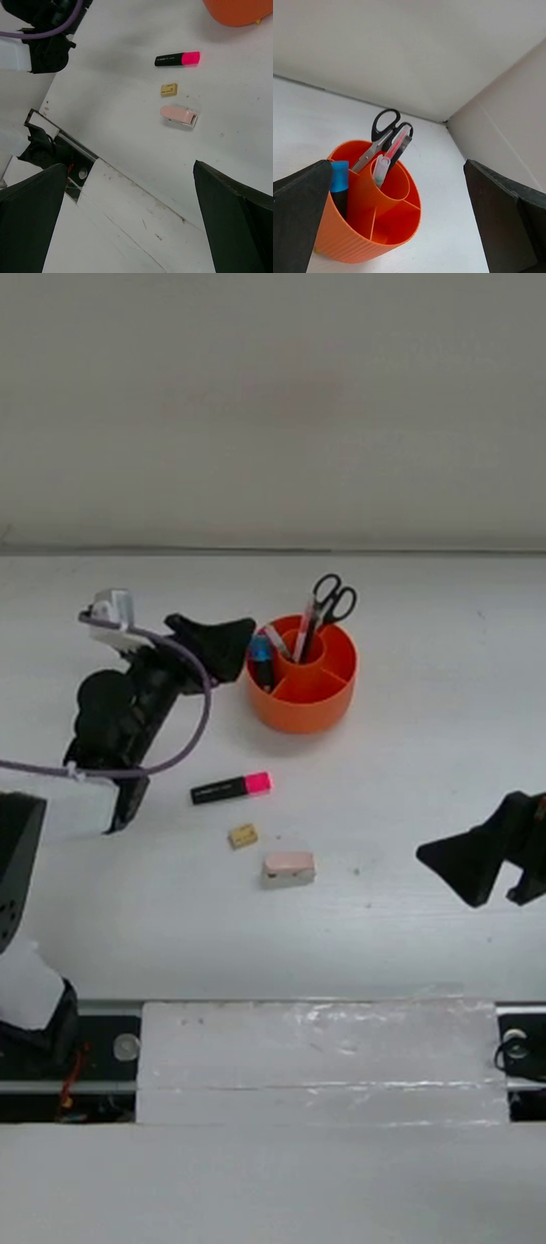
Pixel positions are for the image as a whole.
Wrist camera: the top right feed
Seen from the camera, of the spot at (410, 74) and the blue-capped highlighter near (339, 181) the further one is the spot at (410, 74).
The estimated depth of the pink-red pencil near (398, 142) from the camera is 29 centimetres.
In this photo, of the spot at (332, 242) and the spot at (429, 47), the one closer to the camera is the spot at (332, 242).
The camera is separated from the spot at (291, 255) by 10 centimetres.
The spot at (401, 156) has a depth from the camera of 53 centimetres.
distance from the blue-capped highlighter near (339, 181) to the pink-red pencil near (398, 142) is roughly 9 centimetres
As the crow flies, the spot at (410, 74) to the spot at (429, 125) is 23 centimetres.
